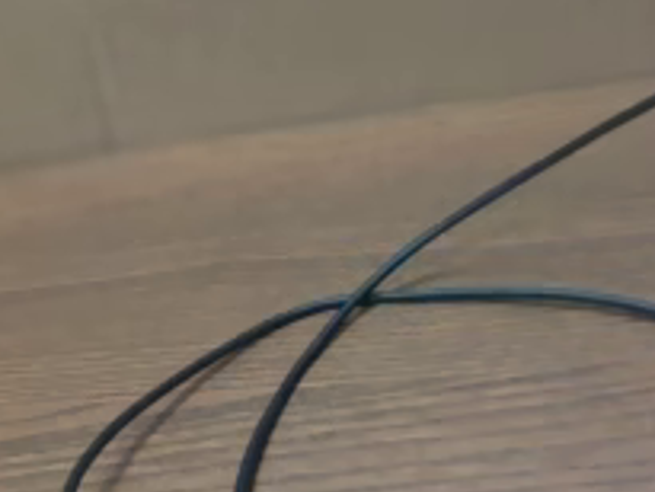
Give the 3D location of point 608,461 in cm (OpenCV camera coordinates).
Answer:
(8.9, 7.0, 36.5)

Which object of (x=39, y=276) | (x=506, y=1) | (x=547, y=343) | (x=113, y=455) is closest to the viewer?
(x=113, y=455)

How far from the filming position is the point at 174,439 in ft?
1.300

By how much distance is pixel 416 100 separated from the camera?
631 millimetres

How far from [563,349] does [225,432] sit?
0.432 ft

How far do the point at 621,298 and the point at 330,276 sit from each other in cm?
12.1

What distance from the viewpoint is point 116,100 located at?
0.631 meters

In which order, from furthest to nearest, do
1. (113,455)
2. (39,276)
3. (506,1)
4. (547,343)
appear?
(506,1)
(39,276)
(547,343)
(113,455)

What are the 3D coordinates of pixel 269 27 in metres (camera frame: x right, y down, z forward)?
(-0.035, -0.129, 0.609)

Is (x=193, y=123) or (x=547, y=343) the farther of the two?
(x=193, y=123)

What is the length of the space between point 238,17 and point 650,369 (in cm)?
31.6

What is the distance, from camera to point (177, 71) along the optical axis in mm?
622

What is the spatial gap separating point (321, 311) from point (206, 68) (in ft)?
0.729

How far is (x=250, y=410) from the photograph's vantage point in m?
0.407

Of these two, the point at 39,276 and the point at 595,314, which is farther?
the point at 39,276

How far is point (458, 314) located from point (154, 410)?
0.429 ft

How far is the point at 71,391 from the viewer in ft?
1.411

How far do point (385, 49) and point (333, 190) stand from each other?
0.109m

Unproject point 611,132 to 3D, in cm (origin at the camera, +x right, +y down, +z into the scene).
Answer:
(14.2, -5.9, 56.9)

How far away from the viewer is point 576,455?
368 mm

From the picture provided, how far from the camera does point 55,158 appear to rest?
648 millimetres

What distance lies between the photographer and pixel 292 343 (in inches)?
17.37

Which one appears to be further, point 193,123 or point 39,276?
point 193,123
